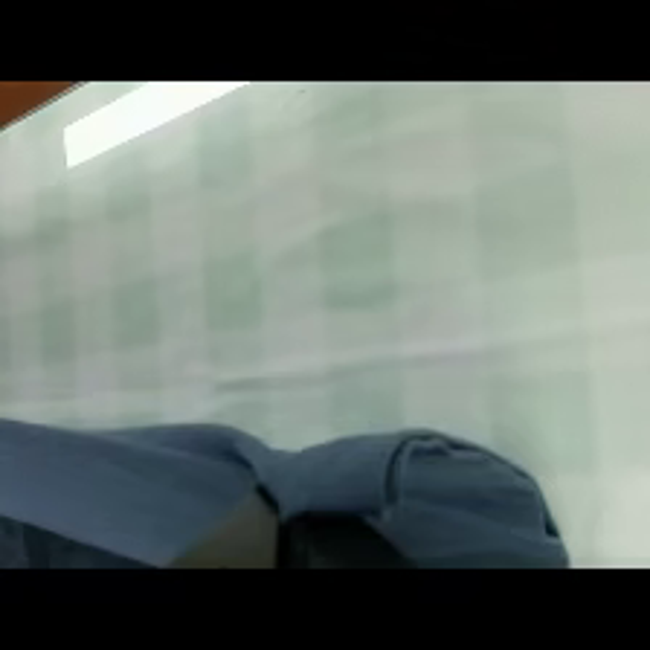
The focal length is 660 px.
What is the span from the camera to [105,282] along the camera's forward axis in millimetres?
423

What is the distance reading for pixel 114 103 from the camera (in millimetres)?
421

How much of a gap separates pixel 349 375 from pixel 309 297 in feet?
0.148

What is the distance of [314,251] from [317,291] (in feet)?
0.067

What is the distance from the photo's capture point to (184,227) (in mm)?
382

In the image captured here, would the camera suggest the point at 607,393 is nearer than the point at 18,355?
Yes

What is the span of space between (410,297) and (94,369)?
22.7 centimetres

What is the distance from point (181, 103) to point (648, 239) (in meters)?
0.261

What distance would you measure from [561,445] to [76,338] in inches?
12.17

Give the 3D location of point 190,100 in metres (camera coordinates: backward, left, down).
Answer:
(-0.382, 0.053, -0.150)

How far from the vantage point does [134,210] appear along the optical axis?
1.338 feet

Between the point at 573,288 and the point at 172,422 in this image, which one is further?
the point at 172,422

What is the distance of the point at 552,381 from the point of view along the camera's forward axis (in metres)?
0.262

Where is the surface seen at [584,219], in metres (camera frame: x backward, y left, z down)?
(-0.258, -0.117, -0.055)

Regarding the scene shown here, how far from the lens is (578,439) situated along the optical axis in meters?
0.256

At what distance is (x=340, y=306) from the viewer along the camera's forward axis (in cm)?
32.1

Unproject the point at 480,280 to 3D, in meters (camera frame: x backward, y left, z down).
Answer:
(-0.281, -0.084, -0.034)

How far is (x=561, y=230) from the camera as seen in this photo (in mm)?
262

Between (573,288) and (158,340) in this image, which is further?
(158,340)

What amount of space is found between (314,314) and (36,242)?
0.792 feet

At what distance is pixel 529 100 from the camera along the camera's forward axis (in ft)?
0.888
